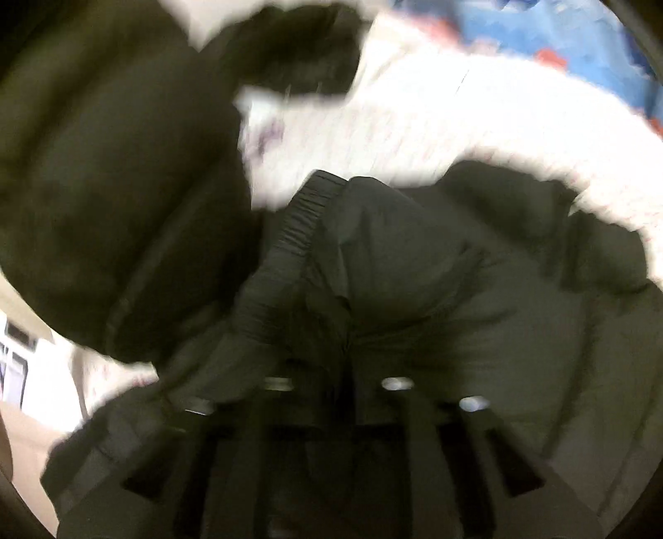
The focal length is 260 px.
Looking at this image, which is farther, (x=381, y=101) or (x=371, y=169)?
(x=381, y=101)

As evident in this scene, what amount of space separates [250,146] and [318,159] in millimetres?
150

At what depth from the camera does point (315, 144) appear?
0.397 m

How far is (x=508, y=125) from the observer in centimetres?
28.9

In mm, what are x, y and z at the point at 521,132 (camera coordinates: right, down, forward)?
(315, -226, 275)

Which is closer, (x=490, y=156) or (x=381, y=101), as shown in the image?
(x=490, y=156)

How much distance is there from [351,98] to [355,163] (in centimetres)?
19.2

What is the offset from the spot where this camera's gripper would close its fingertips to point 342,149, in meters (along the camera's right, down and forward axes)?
(0.022, -0.229, 0.240)

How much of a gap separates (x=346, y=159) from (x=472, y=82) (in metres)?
0.343

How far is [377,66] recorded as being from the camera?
0.402 m

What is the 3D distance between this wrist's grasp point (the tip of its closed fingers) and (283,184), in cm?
29.0

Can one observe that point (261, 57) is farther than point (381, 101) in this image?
No

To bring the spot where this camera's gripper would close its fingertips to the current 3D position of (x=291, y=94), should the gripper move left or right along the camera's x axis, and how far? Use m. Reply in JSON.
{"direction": "left", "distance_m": 0.070}

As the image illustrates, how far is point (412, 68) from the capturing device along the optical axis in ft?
1.345

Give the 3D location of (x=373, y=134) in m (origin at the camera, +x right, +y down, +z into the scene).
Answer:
(0.075, -0.226, 0.372)

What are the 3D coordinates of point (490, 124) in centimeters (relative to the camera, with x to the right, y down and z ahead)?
(26.9, -24.2, 30.3)

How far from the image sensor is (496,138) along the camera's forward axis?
0.956 feet

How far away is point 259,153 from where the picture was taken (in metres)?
0.414

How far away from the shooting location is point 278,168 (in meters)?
0.382

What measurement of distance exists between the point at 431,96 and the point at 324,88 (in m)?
0.204

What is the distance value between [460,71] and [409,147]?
307 millimetres

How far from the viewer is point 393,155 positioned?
33.0 centimetres

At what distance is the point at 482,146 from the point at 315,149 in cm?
27.0

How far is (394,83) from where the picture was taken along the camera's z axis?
413 mm
